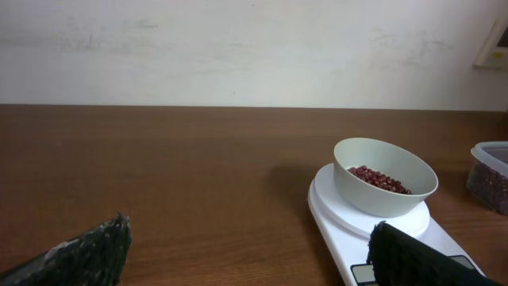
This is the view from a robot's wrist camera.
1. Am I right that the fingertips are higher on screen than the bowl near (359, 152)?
No.
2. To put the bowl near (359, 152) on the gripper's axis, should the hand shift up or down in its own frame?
In gripper coordinates, the vertical direction toward the bowl near (359, 152) is down.
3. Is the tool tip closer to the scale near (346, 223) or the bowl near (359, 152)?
Between the bowl and the scale, the end-of-arm tool is nearest to the scale.
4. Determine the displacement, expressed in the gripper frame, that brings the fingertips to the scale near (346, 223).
The fingertips will meet the scale near (346, 223) after a gripper-frame move of 10.4 cm to the right, 13.6 cm down and 15.0 cm forward.
